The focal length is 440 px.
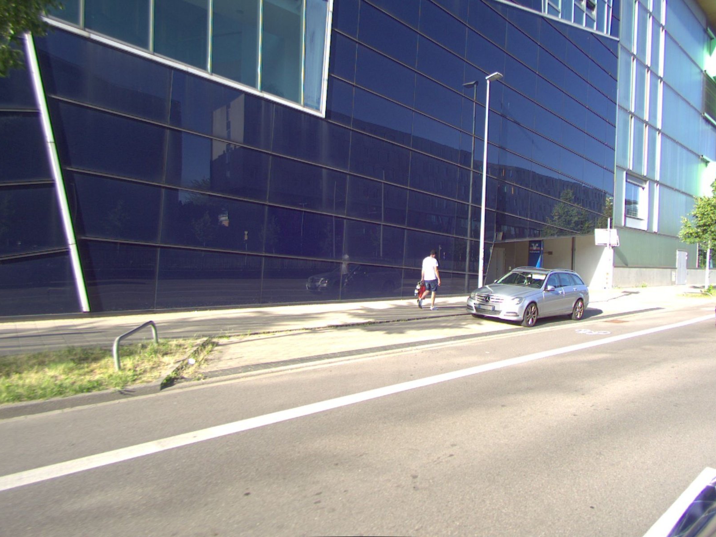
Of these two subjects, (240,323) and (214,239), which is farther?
(214,239)

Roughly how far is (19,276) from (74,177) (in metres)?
2.17

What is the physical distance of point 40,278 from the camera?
9.05 meters

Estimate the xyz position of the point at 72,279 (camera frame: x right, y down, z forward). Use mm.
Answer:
(-5978, 227, 9412)

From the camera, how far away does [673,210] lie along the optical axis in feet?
110

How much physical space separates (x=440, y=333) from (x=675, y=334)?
18.0 ft

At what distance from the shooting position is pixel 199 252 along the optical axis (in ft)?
36.3

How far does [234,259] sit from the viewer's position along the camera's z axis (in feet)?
37.9

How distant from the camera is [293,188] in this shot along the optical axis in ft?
41.4

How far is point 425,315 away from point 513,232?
31.9ft

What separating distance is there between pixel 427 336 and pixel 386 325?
1459 mm

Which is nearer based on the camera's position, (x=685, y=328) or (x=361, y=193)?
(x=685, y=328)

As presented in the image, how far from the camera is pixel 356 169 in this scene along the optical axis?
46.3ft

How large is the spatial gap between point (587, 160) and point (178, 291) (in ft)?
73.2

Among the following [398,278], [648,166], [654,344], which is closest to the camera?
[654,344]

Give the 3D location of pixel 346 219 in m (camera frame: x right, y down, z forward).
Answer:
(-0.35, -1.47, 13.86)

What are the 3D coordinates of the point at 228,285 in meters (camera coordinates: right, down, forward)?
(-3.35, 0.41, 11.54)

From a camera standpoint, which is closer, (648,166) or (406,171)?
(406,171)

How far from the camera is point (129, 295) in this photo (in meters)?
10.1

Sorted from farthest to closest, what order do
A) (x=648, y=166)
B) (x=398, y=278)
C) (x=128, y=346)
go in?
(x=648, y=166) → (x=398, y=278) → (x=128, y=346)

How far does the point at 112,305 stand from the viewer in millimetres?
9888

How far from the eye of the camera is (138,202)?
398 inches

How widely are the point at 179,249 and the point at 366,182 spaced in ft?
20.5
